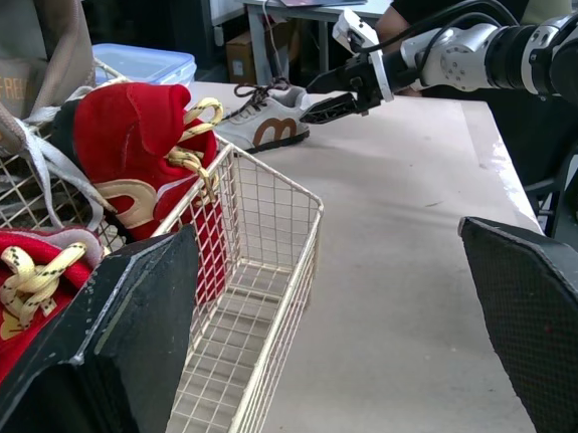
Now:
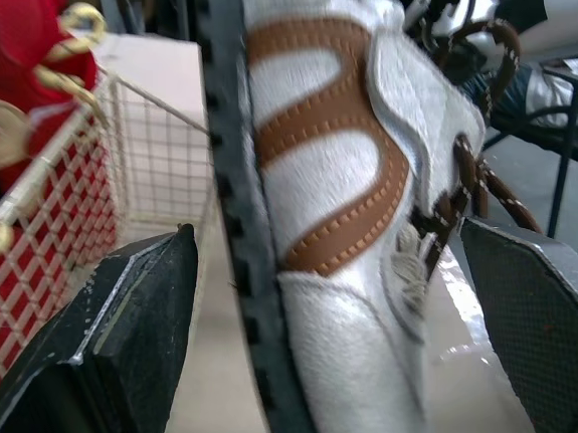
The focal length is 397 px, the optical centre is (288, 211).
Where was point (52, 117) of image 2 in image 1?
[175, 189]
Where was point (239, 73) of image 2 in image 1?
moved
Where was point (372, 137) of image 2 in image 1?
moved
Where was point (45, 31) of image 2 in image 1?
[172, 127]
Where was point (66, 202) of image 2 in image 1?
hidden
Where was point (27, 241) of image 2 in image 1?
hidden
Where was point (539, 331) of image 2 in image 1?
on the gripper
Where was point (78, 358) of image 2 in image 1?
on the gripper
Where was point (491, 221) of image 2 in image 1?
on the gripper
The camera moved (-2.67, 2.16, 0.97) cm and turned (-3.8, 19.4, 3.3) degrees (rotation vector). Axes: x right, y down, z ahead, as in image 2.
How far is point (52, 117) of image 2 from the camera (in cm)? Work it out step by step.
Same point in image 1: (175, 189)
Lens distortion: small
Without the rotation = (175, 189) rotated by (3.8, -19.4, -3.3) degrees = (4, 168)
Shift in y = 168 - 117 = 51 px
Pixels from centre = 168 - 211 = -43 px
Depth = (focal length × move down - pixels from centre × move ahead) / shift = (397 × 2.16 - (-43) × 0.97) / 51 = (857.52 - (-41.71)) / 51 = 899.23 / 51 = 17.6 cm
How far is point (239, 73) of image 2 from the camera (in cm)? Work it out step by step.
Same point in image 1: it moved, so can't triangulate
Depth ≈ 8.1 cm
